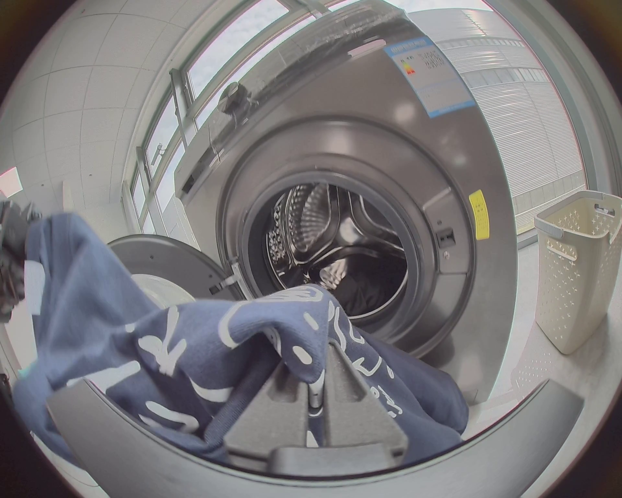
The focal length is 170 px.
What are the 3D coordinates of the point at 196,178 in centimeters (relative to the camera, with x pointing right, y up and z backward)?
(-25.6, 15.4, -31.2)

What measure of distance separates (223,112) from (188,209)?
10.22 inches

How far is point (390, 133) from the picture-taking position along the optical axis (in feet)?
0.523

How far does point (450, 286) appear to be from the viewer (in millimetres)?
181

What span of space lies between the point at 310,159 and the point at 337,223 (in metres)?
0.314

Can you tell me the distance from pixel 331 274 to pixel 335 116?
0.494m

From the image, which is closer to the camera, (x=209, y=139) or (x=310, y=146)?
(x=310, y=146)

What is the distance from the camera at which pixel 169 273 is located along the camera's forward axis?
0.882 ft

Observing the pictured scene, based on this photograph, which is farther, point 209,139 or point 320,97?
point 209,139

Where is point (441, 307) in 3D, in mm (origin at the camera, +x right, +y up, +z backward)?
(182, -83, -194)

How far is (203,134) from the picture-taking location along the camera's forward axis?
26.4 centimetres

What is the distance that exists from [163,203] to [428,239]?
289.4 cm

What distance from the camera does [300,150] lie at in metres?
0.215

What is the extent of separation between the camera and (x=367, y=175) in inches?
7.56

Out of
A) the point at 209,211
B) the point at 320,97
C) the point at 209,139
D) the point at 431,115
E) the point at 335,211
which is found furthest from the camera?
the point at 335,211

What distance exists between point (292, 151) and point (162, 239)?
307mm

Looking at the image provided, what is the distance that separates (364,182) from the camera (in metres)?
0.193

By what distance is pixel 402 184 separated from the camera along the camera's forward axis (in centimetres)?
17.8

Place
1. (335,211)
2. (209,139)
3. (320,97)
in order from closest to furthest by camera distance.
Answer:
(320,97) < (209,139) < (335,211)

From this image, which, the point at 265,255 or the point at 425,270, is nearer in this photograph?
the point at 425,270

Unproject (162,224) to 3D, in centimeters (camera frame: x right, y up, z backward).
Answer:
(-226.0, 35.8, -200.6)

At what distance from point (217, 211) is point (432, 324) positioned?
0.433 metres

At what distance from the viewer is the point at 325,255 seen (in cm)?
58.1
